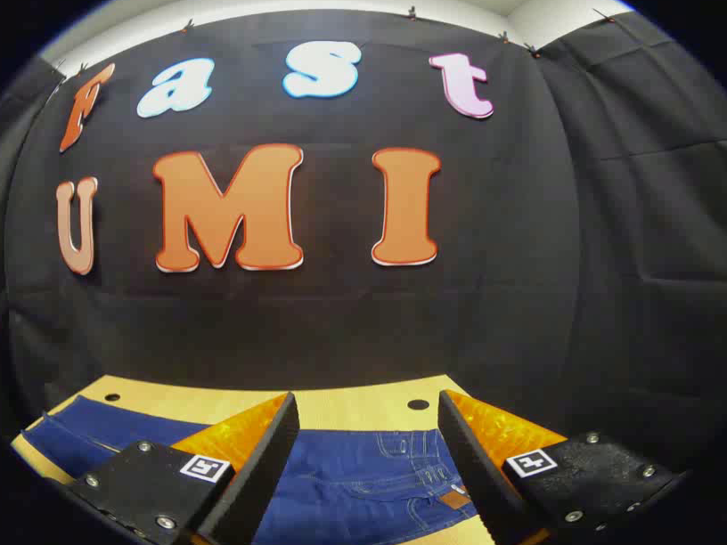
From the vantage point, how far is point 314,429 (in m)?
0.467

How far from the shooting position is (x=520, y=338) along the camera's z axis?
0.667 metres

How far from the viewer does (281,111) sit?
52.1cm

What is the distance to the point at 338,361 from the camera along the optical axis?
0.633 metres

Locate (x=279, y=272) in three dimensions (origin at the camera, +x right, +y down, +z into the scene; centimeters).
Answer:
(-17.3, -0.1, 56.8)

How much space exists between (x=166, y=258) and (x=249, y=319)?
24.3cm

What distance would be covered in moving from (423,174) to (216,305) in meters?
0.556

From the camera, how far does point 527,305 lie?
2.148 feet

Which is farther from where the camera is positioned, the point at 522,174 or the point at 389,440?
the point at 522,174

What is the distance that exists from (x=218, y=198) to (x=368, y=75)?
0.484 metres

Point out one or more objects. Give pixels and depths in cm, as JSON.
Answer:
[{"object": "jeans", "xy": [358, 487], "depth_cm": 30.4}]

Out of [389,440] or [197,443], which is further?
[389,440]

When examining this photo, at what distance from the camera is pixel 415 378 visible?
26.78 inches

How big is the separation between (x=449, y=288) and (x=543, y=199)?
367mm

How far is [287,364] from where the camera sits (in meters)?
0.612

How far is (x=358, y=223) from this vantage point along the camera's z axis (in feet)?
1.900

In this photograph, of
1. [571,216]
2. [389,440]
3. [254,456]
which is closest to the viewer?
[254,456]

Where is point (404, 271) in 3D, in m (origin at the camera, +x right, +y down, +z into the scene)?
(0.091, -0.003, 0.620)
